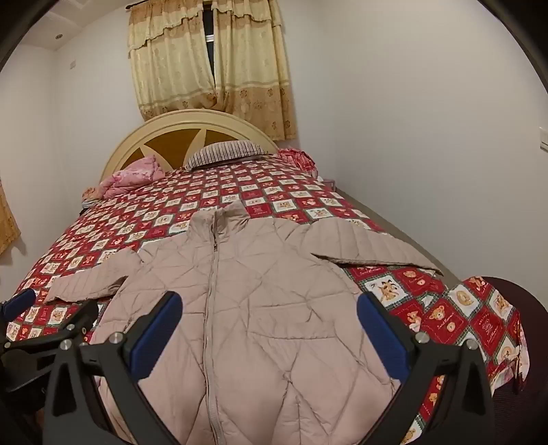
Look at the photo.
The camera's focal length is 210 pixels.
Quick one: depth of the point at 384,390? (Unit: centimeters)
The depth is 18.4 centimeters.

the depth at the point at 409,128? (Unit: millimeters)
Its depth is about 1035 millimeters.

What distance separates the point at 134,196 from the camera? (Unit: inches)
Somewhere near 46.6 inches.

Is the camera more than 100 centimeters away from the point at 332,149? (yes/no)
yes

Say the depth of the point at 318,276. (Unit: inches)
Approximately 15.4 inches.

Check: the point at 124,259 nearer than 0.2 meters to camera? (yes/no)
no

